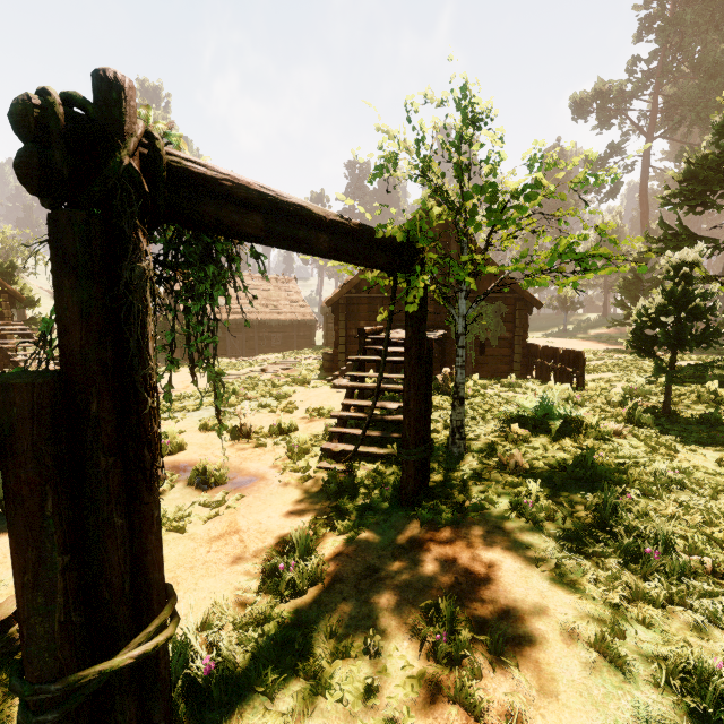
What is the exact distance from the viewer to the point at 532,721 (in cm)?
223

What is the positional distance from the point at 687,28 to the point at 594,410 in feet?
139

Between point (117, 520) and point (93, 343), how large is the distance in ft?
2.97

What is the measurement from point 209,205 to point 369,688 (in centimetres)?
339

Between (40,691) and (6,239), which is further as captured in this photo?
(6,239)

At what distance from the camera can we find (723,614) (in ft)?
9.27

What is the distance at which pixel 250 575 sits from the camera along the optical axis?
12.3 feet

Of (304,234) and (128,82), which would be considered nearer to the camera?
(128,82)

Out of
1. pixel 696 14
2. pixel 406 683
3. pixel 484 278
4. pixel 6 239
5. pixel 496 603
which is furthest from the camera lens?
pixel 6 239

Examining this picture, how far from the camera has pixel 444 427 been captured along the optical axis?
716 centimetres

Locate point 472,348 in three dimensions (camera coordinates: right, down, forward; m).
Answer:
(4.85, -0.57, 15.91)

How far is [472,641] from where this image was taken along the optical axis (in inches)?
110

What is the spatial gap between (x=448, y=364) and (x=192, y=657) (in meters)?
14.5

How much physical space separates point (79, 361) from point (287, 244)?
167 cm

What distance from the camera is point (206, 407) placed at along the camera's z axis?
10117 mm

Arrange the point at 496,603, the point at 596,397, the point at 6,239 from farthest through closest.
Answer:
the point at 6,239
the point at 596,397
the point at 496,603

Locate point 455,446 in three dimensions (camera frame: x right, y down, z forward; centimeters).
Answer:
(155, 140, 601)

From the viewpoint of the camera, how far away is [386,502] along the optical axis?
16.3 feet

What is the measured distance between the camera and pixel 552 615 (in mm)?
2939

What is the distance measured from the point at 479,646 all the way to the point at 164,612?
2.25m

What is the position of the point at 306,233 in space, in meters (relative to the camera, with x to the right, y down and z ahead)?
(-0.46, -1.05, 2.95)

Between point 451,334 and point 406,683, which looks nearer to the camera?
point 406,683

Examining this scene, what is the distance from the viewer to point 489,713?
229cm
